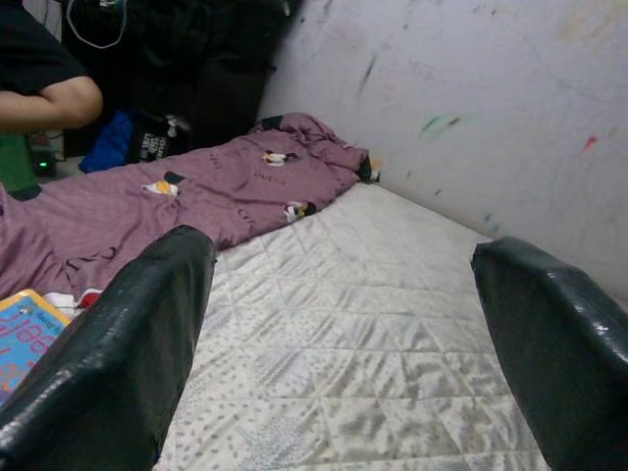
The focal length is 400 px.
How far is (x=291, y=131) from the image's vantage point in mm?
1450

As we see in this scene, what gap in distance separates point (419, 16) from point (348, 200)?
621 millimetres

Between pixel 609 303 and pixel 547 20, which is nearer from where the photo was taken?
pixel 609 303

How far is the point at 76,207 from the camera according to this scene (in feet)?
2.537

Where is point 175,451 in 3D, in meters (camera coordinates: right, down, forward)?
(-0.154, 0.246, 0.446)

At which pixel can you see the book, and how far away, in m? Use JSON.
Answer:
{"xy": [25, 329], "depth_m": 0.508}

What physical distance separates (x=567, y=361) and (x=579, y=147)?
133.1cm

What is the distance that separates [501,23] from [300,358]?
1.117 meters

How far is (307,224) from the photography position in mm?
1016

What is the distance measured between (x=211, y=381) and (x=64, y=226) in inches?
15.91

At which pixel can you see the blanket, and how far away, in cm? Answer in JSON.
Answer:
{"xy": [197, 197], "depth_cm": 90.3}

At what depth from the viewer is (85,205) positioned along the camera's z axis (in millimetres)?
787

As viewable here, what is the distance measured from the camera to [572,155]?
116.4cm

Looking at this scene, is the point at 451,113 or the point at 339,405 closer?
the point at 339,405

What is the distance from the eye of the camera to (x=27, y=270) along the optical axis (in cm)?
56.0

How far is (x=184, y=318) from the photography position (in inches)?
3.15

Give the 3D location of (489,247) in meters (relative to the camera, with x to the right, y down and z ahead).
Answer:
(0.042, 0.004, 0.096)

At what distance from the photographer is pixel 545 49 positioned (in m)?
1.125
